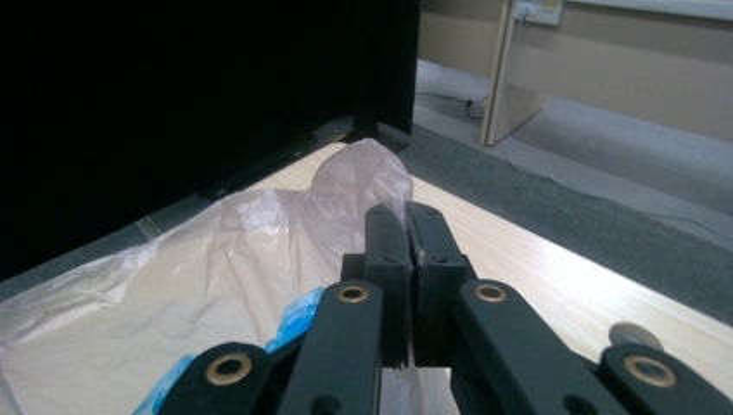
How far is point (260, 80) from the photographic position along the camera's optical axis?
1.227 metres

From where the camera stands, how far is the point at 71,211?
963 millimetres

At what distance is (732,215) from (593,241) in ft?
1.938

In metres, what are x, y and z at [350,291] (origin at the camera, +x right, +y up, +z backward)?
(-0.003, -0.016, -0.071)

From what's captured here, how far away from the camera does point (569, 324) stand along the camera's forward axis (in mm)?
405

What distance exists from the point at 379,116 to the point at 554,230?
867 millimetres

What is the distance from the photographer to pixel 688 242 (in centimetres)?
134.2

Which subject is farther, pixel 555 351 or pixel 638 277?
pixel 638 277

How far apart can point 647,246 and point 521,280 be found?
1.209 meters

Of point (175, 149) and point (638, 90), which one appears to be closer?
point (175, 149)

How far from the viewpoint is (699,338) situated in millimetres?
387

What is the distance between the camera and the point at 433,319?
3.17 inches

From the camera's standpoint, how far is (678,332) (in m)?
0.392

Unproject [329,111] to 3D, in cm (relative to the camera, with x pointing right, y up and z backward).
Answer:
(-14.6, 40.0, -154.1)

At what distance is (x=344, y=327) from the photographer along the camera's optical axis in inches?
2.37

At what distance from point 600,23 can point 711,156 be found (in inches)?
39.07

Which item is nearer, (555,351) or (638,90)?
(555,351)
